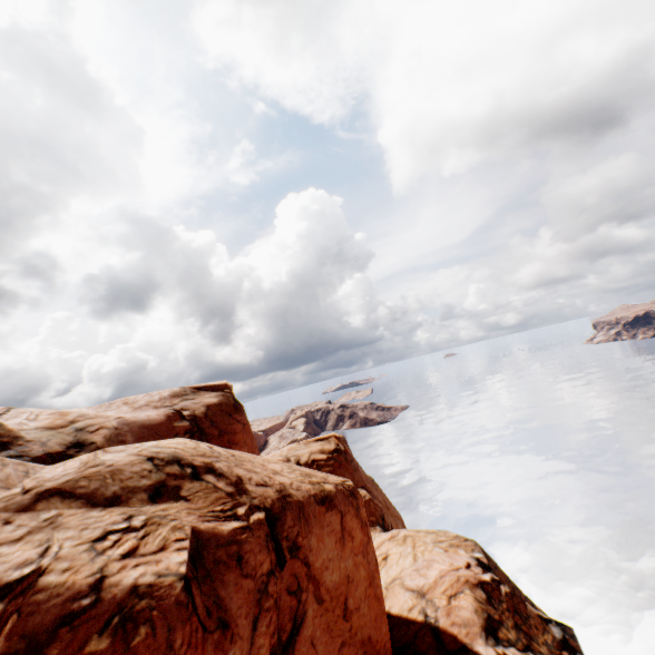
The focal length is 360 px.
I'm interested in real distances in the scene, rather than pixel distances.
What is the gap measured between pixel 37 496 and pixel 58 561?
9.32 ft

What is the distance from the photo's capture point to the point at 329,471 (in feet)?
115

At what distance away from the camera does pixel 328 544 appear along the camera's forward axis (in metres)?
14.1

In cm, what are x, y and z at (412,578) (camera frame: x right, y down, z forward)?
(447, 1329, 1906)

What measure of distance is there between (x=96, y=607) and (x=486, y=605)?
55.9 feet

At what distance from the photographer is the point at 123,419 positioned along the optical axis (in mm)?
16687

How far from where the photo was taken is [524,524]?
4870cm

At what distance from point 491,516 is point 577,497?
12.3m

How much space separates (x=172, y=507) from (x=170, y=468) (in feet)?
5.77

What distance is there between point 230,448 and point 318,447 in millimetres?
19399

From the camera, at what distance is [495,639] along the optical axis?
15.6 m

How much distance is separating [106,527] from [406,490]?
68691 millimetres

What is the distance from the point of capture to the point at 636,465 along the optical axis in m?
56.3

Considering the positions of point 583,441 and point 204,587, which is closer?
point 204,587

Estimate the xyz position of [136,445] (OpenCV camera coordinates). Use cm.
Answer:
(-714, 443, 1334)

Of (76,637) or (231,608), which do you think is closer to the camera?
(76,637)

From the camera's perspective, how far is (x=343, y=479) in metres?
18.9

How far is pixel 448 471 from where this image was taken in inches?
2871

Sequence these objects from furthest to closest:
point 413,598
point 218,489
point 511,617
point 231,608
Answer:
point 413,598, point 511,617, point 218,489, point 231,608

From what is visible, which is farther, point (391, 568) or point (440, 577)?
point (391, 568)

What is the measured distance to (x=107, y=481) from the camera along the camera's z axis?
1068cm

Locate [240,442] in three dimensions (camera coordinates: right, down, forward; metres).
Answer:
(-5.18, 6.88, 21.14)

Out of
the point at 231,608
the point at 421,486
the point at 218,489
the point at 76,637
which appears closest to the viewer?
the point at 76,637
